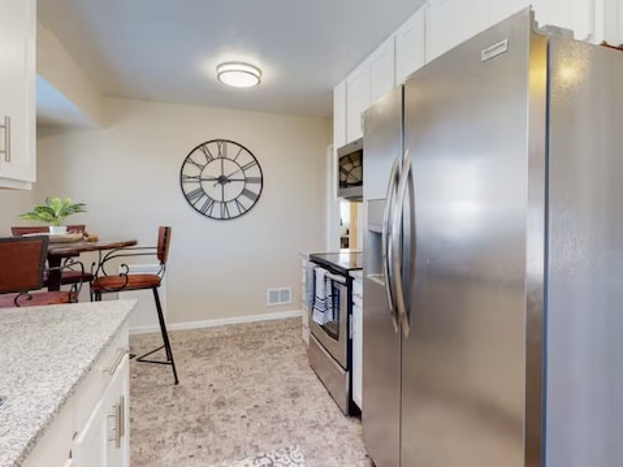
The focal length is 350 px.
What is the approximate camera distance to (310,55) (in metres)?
2.66

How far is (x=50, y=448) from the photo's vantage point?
638 millimetres

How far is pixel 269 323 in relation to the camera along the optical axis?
4.07 metres

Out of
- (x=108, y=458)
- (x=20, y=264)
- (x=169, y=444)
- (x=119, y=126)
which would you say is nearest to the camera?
(x=108, y=458)

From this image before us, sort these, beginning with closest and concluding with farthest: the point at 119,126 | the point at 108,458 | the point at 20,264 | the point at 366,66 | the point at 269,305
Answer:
the point at 108,458 → the point at 20,264 → the point at 366,66 → the point at 119,126 → the point at 269,305

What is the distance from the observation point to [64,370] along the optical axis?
76cm

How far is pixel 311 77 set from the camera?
10.1 feet

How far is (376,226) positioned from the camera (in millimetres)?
1683

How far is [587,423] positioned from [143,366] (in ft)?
9.44

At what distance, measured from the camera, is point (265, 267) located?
4.18 meters

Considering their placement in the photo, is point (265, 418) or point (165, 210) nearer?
point (265, 418)

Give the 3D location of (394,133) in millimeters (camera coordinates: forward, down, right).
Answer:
(1477, -414, 339)

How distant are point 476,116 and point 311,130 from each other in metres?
3.42

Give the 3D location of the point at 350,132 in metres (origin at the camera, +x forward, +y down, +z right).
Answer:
(3.01, -0.86, 0.32)

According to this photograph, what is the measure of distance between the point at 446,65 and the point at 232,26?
1.61 m

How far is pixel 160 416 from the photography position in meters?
2.15

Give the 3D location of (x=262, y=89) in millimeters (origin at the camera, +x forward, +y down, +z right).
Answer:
(3350, -1394, -487)

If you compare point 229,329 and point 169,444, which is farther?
point 229,329

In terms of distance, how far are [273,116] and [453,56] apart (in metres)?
3.22

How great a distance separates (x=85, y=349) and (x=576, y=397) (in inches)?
52.5

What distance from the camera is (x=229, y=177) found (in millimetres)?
3947

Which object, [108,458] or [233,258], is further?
[233,258]

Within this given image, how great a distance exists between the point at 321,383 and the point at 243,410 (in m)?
0.64
